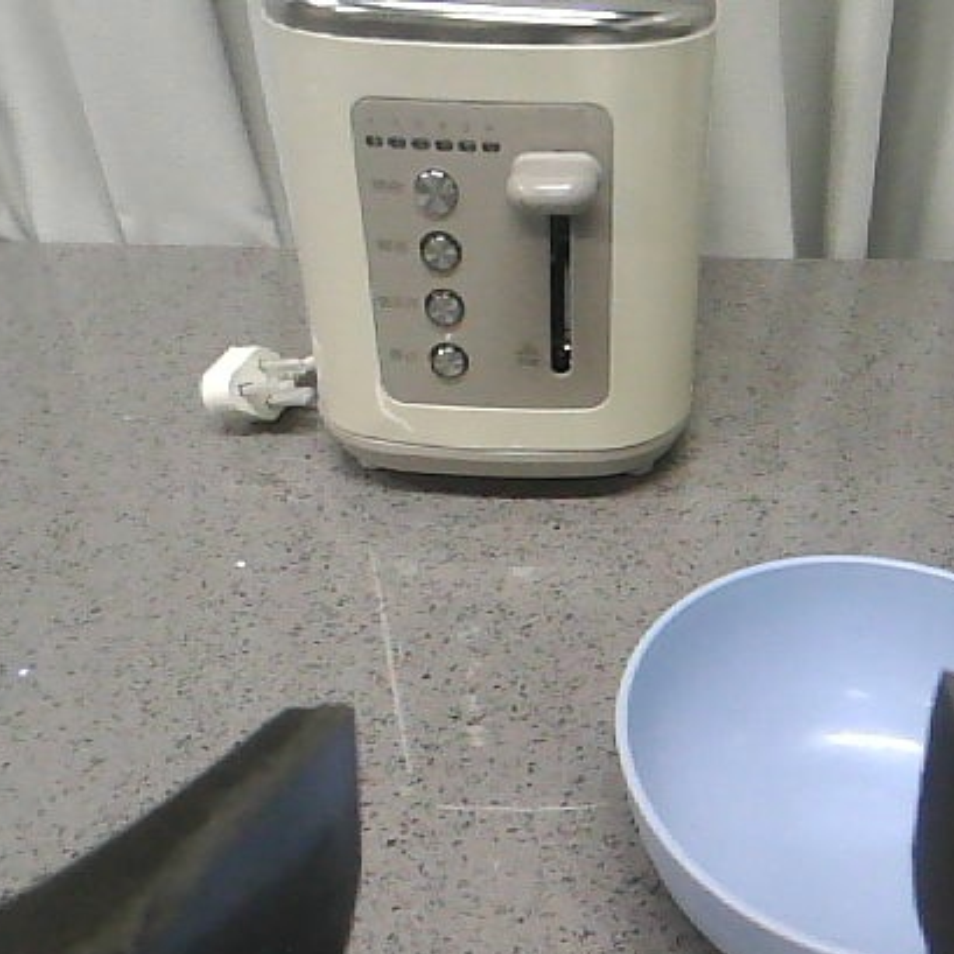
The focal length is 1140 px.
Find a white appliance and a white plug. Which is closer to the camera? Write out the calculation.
White appliance: pixel (490, 162), depth ≈ 36.9 cm
White plug: pixel (253, 383), depth ≈ 47.4 cm
Comparison: 36.9 < 47.4
Closer: white appliance
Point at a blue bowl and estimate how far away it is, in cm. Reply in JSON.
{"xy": [777, 693], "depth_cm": 33.8}
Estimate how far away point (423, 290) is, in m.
0.396
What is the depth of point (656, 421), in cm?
43.8
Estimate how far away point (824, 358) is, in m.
0.558
